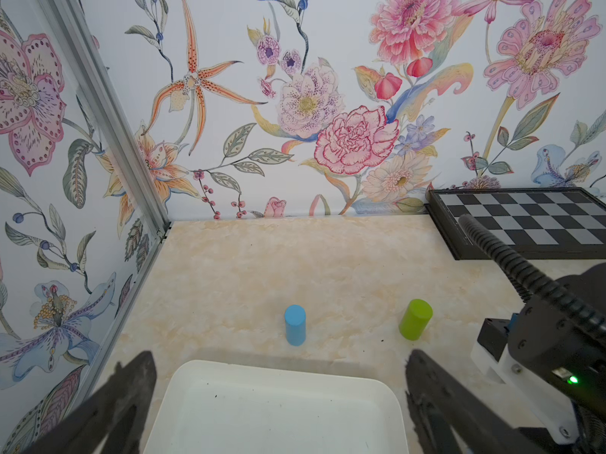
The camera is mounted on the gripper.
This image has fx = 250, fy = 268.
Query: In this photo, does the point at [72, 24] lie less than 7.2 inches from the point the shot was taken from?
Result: No
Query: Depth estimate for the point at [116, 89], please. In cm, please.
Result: 41.7 centimetres
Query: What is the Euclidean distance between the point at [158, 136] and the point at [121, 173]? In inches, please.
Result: 4.0 inches
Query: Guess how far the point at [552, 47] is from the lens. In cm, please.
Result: 42.2 centimetres
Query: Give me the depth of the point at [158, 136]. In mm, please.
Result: 474 millimetres
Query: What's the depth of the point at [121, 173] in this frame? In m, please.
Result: 0.479 metres
